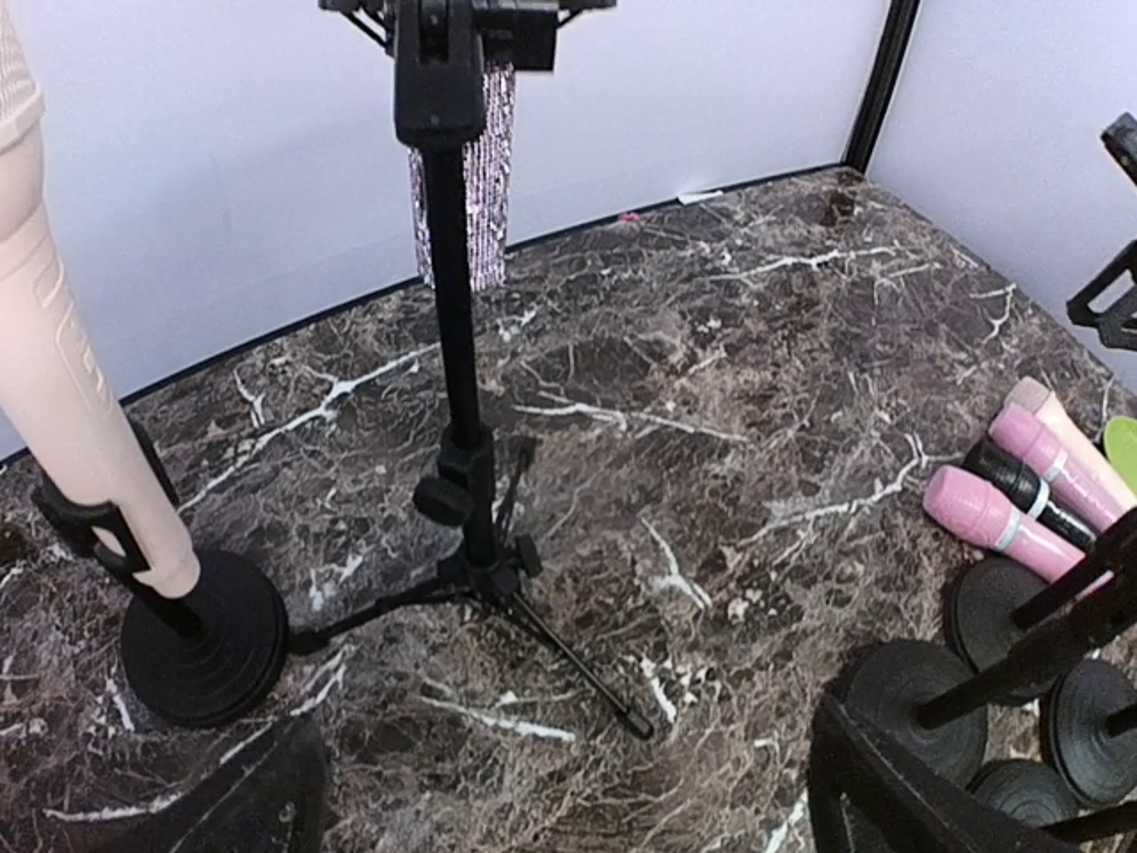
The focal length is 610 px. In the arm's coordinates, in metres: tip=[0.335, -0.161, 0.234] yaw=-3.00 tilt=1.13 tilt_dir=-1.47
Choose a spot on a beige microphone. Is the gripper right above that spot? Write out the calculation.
Beige microphone: pixel (70, 393)
Spot straight below the gripper: (534, 826)
Gap right in the picture ≈ -0.132 m
Gap up in the picture ≈ 0.072 m
Picture right, in the arm's axes = (cos(yaw), sin(yaw)) = (cos(-3.00), sin(-3.00)) = (-0.990, -0.141)
Picture up, in the arm's axes = (-sin(yaw), cos(yaw)) = (0.141, -0.990)
Move = gap right × picture right + gap up × picture up = -0.132 × (-0.990, -0.141) + 0.072 × (0.141, -0.990) = (0.141, -0.053) m
Target = tip + move = (0.335, -0.161) + (0.141, -0.053) = (0.476, -0.214) m
Distance to move = √(0.141² + (-0.053)²) = 0.151 m
Lined up (within 0.02 m)? 0.151 ≥ 0.02, so no
